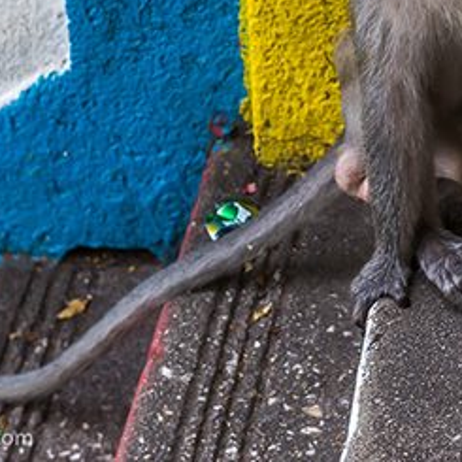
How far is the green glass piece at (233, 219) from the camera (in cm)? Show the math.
Edges: (206, 234), (255, 208)
True span ≈ 12.2 cm
Span in pixels = √((255 − 206)² + (234 − 208)²) = 55 px
Focal length ≈ 1700 px
Depth = focal length × true span / span in pixels = 1700 × 12.2 / 55 = 377.1 cm
